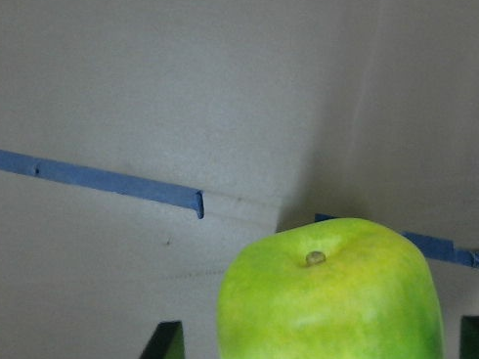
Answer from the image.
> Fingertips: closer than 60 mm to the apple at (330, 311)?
Yes.
